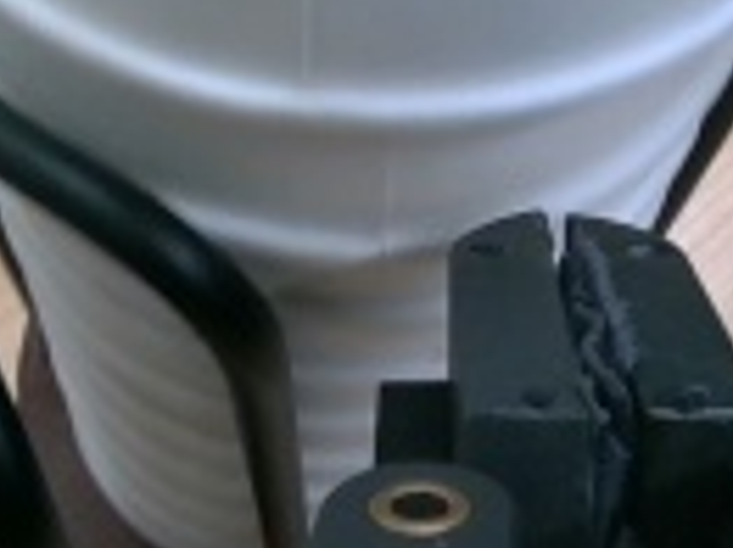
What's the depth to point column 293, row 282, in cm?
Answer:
Measured from the camera, point column 293, row 282 is 10.2 cm away.
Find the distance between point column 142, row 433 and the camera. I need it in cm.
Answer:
The z-distance from the camera to point column 142, row 433 is 16.2 cm.
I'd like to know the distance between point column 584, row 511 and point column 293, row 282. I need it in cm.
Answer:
The 3D distance between point column 584, row 511 and point column 293, row 282 comes to 3.4 cm.
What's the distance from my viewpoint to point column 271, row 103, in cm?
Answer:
Point column 271, row 103 is at a depth of 8.4 cm.
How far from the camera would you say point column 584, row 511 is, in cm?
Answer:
Along the camera's viewing axis, point column 584, row 511 is 8.0 cm out.
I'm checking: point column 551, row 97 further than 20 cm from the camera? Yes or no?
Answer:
No
